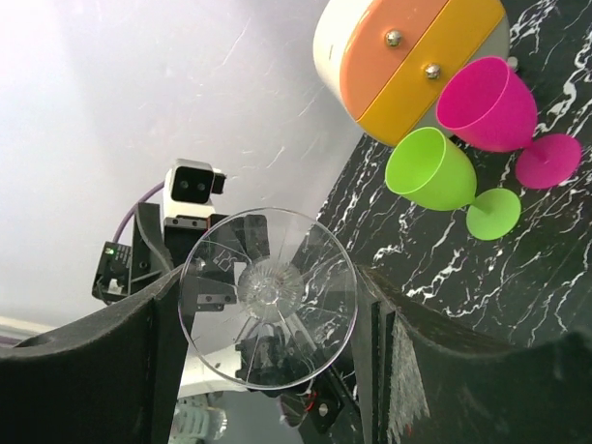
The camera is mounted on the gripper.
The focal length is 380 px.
For pixel (x=433, y=414) and pixel (x=464, y=189), which is farther from the camera? Answer in a sentence.
Pixel (x=464, y=189) is more distant.
Is pixel (x=461, y=60) nearer to the point the photo was taken from than pixel (x=64, y=411)? True or false?
false
Estimate how far pixel (x=464, y=189) lies from pixel (x=68, y=230) in the physical scene. I need it in cm. Round it. Tell me briefly.
Around 72 cm.
Compare the depth of pixel (x=68, y=230) and pixel (x=322, y=411); which is closer to the camera? Tell me briefly.
Pixel (x=322, y=411).
What distance is pixel (x=228, y=148) from the camera at? I need it in cm. Round it. Answer in a sentence.
It's about 79 cm away.
Work out how far pixel (x=433, y=414) is from pixel (x=461, y=60). I need it in cm. Round it. Answer in a sentence.
They're about 55 cm apart.
How far is pixel (x=64, y=411) from pixel (x=228, y=148)? I need it in cm. Round it. Tell me briefly.
Around 76 cm, point to point.
